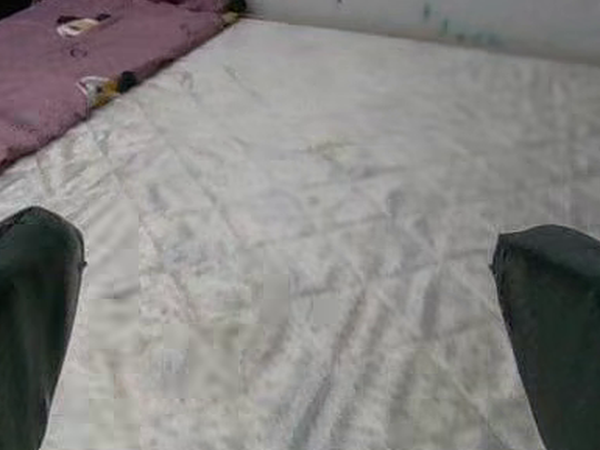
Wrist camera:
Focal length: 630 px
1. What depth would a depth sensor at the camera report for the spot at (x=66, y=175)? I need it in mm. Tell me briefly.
Roughly 850mm.
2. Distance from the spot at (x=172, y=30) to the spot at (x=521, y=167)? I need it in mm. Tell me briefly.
~710mm
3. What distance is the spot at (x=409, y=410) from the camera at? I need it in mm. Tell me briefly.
Its depth is about 560mm.
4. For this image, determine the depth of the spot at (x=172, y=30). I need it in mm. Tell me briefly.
Approximately 1235mm.
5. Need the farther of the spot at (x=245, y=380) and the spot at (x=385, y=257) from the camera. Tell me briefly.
The spot at (x=385, y=257) is deeper.
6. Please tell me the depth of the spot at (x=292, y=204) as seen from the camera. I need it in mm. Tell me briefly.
808mm.
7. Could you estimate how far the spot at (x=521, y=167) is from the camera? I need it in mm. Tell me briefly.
Maybe 915mm.
